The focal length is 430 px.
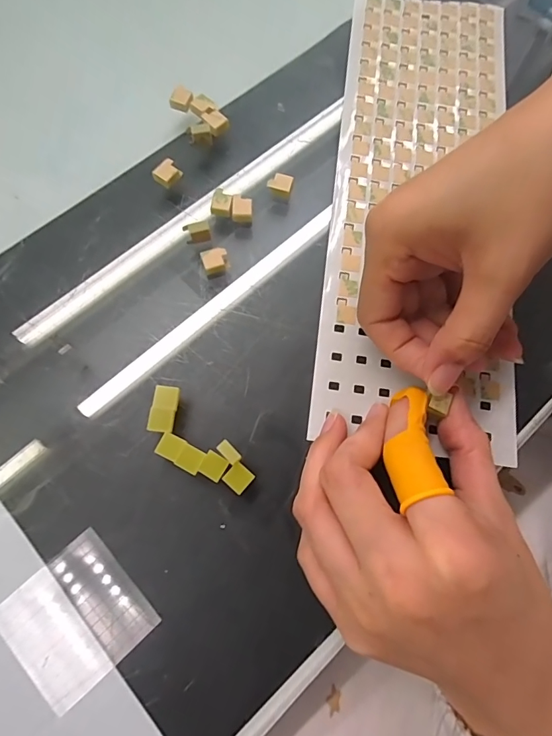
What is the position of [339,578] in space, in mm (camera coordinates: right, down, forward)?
(23, 76, 155)

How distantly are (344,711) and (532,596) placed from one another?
10.7 cm

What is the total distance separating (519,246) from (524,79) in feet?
3.457

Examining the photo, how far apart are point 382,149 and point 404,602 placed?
22.4 centimetres

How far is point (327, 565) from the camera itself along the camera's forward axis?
158 mm

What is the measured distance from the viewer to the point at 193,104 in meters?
0.240

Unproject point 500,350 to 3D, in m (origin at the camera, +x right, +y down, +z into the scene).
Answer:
(0.100, -0.008, 0.191)

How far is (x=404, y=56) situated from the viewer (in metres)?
0.261

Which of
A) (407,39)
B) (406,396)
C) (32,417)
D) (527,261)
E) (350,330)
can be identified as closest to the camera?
(527,261)

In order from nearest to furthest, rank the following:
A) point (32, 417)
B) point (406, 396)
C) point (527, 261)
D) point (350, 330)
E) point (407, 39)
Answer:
point (527, 261) < point (406, 396) < point (350, 330) < point (407, 39) < point (32, 417)

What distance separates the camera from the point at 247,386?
8.00 inches

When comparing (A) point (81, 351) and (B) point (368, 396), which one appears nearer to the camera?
(B) point (368, 396)

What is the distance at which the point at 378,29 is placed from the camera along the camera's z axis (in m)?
0.268

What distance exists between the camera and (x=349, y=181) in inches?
9.27

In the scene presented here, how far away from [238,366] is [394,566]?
107 mm

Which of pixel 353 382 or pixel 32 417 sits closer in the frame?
pixel 353 382

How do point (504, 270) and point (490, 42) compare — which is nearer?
point (504, 270)

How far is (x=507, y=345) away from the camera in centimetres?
19.0

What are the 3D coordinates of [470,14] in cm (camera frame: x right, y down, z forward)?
(12.3, -22.3, 27.1)

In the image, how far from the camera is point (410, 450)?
0.530 ft

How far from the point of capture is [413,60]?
0.261 meters

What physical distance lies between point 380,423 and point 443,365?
0.034 metres

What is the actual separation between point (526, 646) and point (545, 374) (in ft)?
1.041
